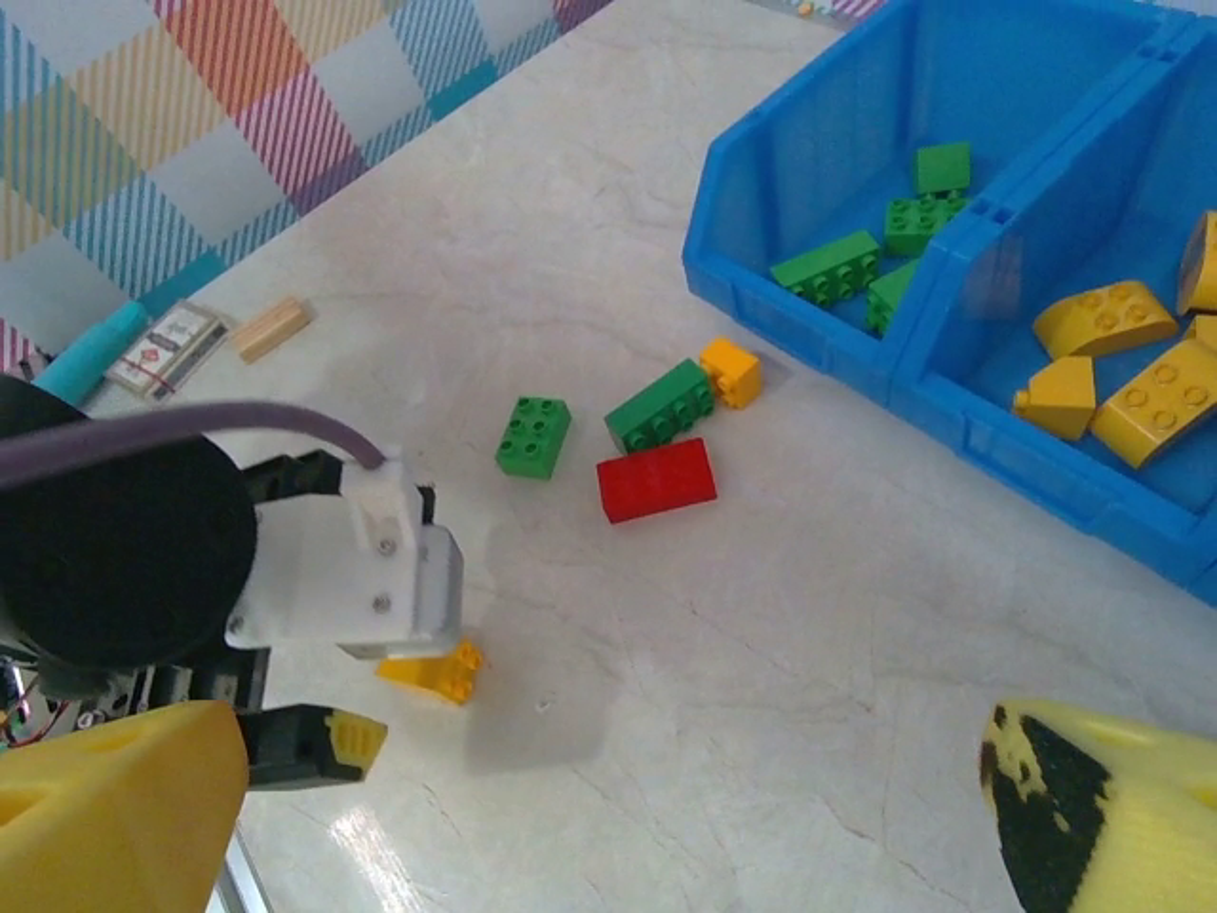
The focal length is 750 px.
**Question:** If the small green brick @ 535,436 and the small yellow brick @ 736,379 traded places in a tray, with the small yellow brick @ 736,379 moving to where the small green brick @ 535,436 is, which way in the image would the small yellow brick @ 736,379 move, right or left?
**Answer:** left

**Question:** To put a marker next to the small green brick @ 535,436 on the side farthest from the long green brick @ 830,274, should it go on the left or right of the small green brick @ 535,436 in the photo?
**Answer:** left

